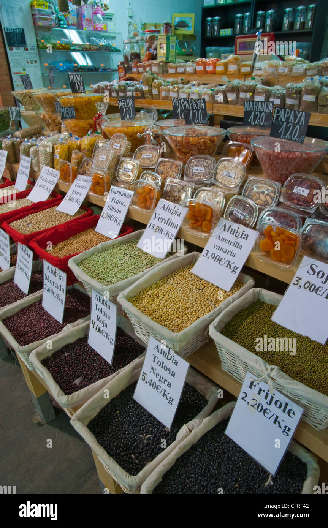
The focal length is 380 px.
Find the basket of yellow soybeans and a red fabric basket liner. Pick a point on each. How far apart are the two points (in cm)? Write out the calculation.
Basket of yellow soybeans: at (177, 304), depth ~ 104.4 cm
Red fabric basket liner: at (64, 235), depth ~ 146.8 cm
Difference across the image ~ 47.2 cm
Depth difference = 146.8 - 104.4 = 42.4 cm
Straight-line distance = sqrt(difference across the image**2 + depth difference**2) = sqrt(47.2**2 + 42.4**2) = 63.4 cm
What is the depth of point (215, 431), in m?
1.049
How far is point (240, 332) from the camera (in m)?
0.951
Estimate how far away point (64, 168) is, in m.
1.657
